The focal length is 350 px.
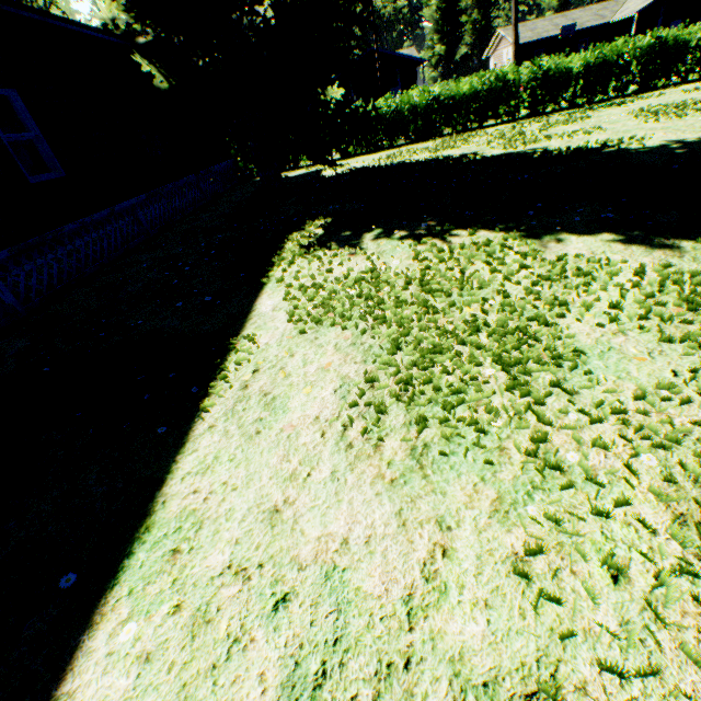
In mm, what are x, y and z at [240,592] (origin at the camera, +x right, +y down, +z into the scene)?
(-582, 1276, 1852)

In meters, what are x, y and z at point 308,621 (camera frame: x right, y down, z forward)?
(-0.20, 1.30, 1.68)

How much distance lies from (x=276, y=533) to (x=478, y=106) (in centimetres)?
2103

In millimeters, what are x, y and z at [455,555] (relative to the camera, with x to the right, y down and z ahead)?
(535, 1051, 1794)

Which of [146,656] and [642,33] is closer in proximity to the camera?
[146,656]

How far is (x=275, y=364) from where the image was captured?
358 centimetres

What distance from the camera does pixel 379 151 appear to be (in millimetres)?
17688

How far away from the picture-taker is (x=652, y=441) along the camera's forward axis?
2049 millimetres

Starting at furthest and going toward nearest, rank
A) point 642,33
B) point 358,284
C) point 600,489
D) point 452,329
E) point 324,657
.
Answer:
point 642,33, point 358,284, point 452,329, point 600,489, point 324,657

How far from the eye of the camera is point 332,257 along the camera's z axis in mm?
5902

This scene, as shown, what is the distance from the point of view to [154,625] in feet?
5.90

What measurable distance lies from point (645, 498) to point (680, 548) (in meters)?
0.25

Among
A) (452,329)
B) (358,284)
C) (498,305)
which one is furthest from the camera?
(358,284)

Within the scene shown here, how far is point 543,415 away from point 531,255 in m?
2.82

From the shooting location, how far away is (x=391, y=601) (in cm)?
168

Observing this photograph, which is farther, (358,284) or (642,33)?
(642,33)

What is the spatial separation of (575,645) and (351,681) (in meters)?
0.94

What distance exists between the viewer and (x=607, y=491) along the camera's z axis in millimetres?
1911

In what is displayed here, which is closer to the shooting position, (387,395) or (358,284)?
(387,395)

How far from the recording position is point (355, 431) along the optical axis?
2.62 meters

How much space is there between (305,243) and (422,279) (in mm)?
3224

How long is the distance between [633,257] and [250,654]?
195 inches

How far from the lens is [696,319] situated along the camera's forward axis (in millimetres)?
2875
